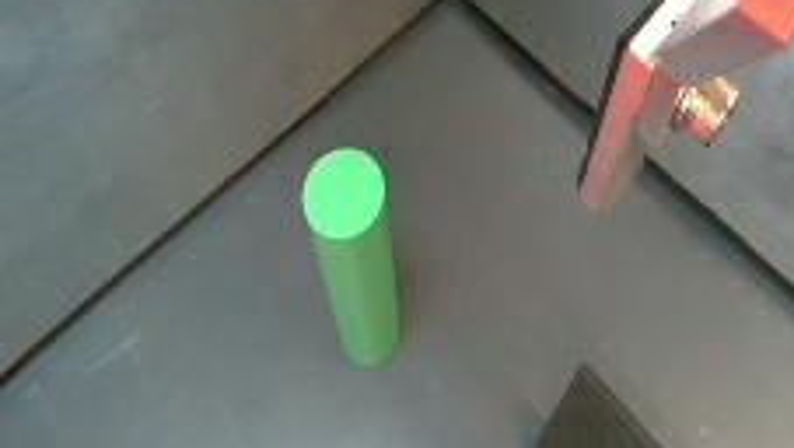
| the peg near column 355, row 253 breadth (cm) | 3.0 |
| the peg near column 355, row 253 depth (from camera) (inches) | 8.5 |
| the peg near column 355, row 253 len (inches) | 4.0 |
